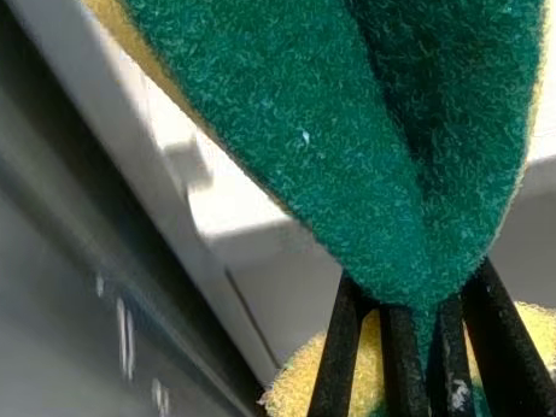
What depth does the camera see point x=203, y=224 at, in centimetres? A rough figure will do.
about 36 centimetres

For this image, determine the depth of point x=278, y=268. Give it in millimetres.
about 415 millimetres

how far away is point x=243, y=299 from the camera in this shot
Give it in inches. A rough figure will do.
about 17 inches

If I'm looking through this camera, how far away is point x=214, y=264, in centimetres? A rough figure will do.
about 39 centimetres

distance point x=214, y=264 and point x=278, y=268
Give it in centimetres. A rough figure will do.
about 4 centimetres

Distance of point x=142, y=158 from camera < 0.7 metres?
yes

